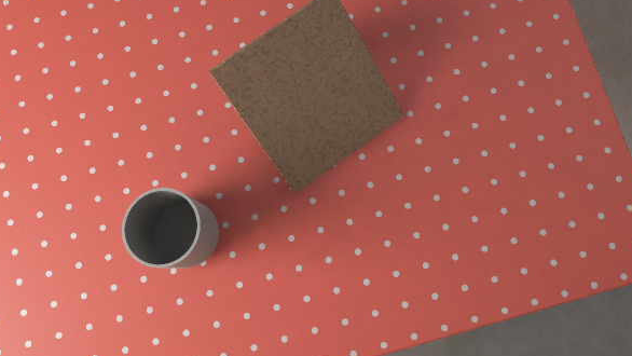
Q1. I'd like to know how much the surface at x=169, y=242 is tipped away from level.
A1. 0 degrees

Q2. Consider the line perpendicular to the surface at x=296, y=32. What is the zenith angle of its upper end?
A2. 39 degrees

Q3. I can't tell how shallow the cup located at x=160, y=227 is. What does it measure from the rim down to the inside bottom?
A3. 3.5 inches

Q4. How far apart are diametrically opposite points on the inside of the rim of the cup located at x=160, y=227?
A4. 2.6 inches

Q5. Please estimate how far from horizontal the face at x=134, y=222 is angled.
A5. 90 degrees

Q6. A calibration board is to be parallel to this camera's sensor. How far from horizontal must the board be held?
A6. 9 degrees

